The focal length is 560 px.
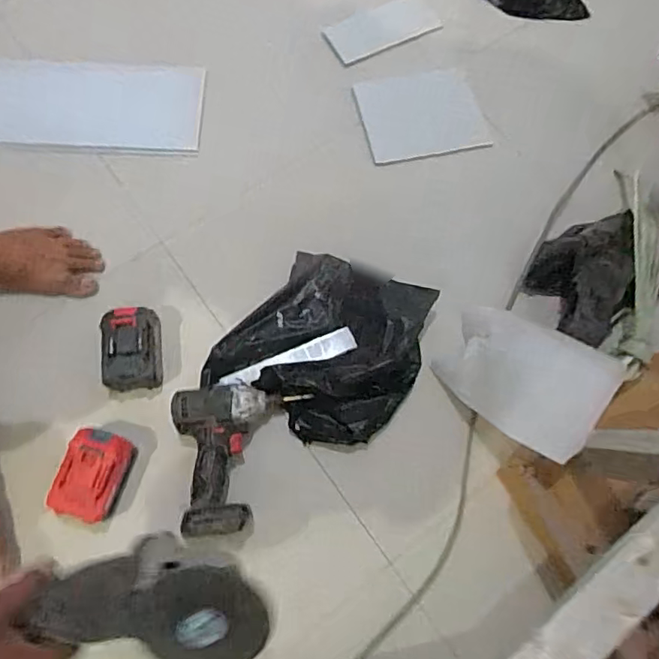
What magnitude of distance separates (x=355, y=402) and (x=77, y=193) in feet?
1.953

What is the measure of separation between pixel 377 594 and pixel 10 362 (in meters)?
0.621

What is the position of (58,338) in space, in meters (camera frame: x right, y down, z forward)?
(-0.411, 0.013, 0.845)

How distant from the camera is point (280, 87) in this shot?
3.311 feet

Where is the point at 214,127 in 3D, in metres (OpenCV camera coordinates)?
(-0.201, -0.352, 0.972)

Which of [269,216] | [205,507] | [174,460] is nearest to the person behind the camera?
[205,507]

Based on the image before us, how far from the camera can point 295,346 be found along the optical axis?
2.740ft

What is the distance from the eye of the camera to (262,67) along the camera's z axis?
40.32 inches

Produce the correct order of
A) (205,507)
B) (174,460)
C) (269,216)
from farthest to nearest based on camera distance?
(269,216)
(174,460)
(205,507)

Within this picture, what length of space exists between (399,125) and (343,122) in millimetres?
101

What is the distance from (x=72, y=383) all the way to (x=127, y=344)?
4.85 inches

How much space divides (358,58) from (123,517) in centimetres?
87.3

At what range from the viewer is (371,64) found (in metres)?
1.026

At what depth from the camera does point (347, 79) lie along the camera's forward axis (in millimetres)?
1024

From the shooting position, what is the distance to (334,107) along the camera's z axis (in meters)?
1.007

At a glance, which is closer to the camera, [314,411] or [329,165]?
[314,411]

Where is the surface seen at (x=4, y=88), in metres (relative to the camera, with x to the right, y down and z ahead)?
(-0.593, -0.438, 1.015)

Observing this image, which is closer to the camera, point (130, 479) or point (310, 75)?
point (130, 479)

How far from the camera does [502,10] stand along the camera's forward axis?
3.542 feet

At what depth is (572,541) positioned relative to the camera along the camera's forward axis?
0.776 meters

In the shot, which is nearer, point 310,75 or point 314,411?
point 314,411

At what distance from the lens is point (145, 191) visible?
958 millimetres

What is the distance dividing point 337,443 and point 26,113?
31.67 inches
